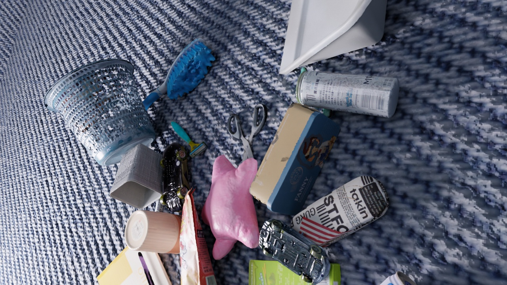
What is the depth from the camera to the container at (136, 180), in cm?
84.1
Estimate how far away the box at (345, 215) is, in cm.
53.5
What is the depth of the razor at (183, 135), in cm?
83.0
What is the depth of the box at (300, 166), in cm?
58.6
